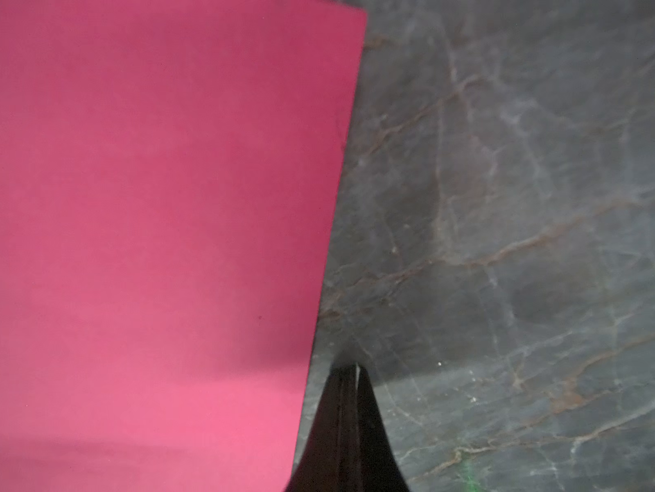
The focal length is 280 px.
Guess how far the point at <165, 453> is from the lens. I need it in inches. It's roughly 4.7 in from the lens.
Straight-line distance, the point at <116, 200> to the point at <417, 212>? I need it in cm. They're about 7.5 cm apart.
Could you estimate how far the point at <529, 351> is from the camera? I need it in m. I'd estimate 0.088 m.
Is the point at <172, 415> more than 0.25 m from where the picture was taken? No.
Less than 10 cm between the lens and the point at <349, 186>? Yes.
